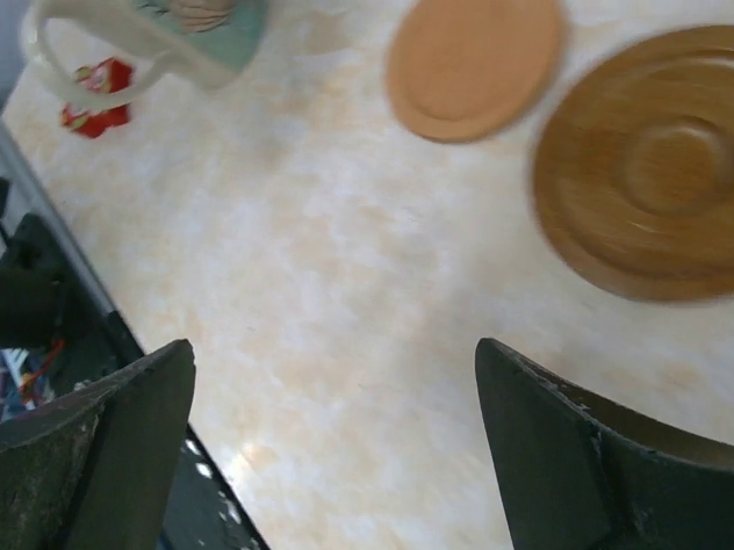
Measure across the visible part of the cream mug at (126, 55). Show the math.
Actual size ≈ 13.3 cm
Opposite edges: (24, 55), (252, 55)
Size in pixels = 252 - 24 = 228 px
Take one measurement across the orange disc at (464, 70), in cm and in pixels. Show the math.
Actual size ≈ 8.4 cm
Opposite edges: (387, 70), (552, 70)
Size in pixels = 552 - 387 = 165 px
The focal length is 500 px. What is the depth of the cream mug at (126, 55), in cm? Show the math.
Depth = focal length · actual size / size in pixels = 500 · 13.3 / 228 = 29.2 cm
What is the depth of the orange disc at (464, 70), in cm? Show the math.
Depth = focal length · actual size / size in pixels = 500 · 8.4 / 165 = 25.5 cm
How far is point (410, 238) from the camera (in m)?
0.258
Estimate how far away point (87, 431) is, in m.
0.086
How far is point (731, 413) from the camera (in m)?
0.182
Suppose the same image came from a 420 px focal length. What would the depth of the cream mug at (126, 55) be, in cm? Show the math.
Depth = focal length · actual size / size in pixels = 420 · 13.3 / 228 = 24.5 cm
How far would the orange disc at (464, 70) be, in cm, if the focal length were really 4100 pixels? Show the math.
Depth = focal length · actual size / size in pixels = 4100 · 8.4 / 165 = 208.7 cm
